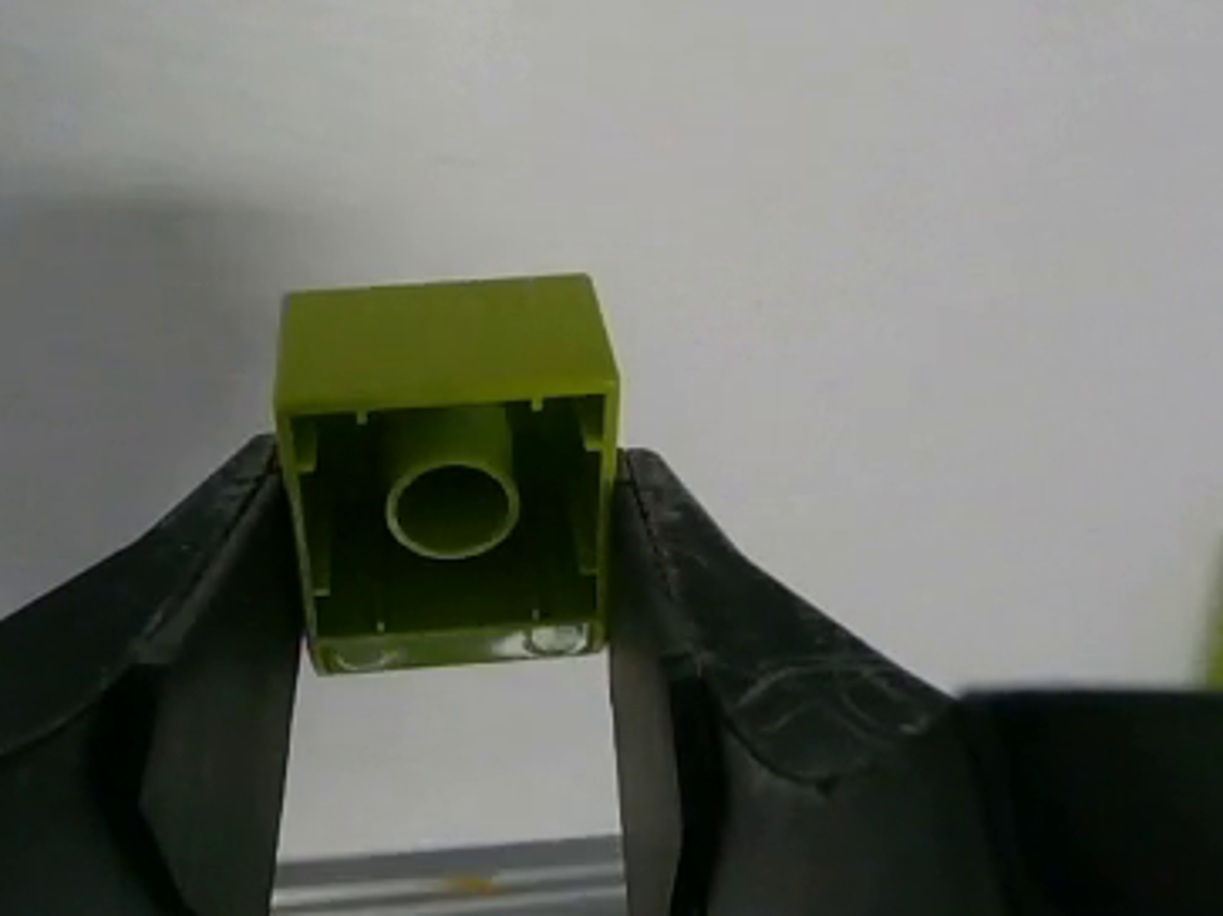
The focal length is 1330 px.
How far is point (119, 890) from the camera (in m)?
0.077
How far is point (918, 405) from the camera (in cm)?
28.7
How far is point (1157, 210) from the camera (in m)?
0.287
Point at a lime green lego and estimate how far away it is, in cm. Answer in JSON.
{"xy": [446, 412], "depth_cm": 13.1}
